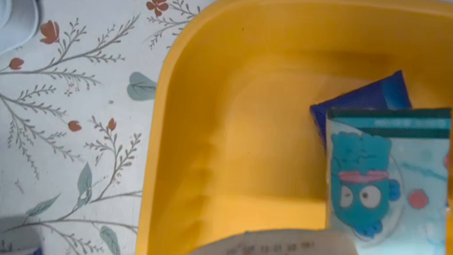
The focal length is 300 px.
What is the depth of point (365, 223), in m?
0.129
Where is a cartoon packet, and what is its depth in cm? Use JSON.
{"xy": [389, 149], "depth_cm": 12.8}
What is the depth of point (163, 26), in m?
0.206
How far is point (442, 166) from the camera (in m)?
0.125
